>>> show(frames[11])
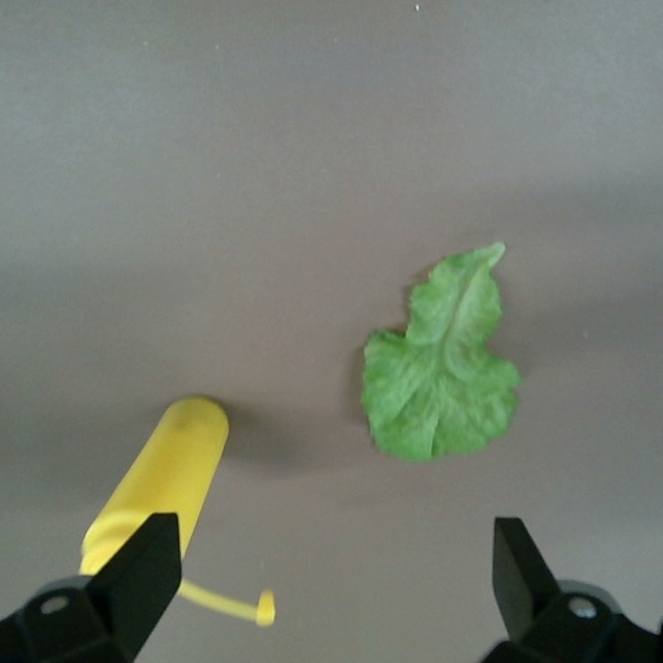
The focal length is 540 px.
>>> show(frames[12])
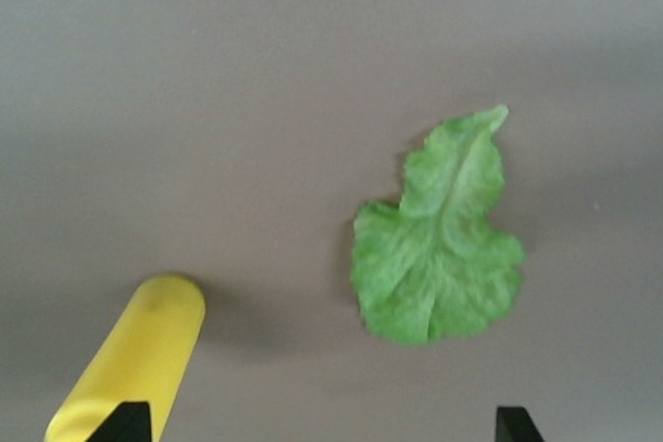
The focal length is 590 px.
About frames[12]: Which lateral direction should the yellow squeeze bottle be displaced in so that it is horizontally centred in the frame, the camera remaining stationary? right
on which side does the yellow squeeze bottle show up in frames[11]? left
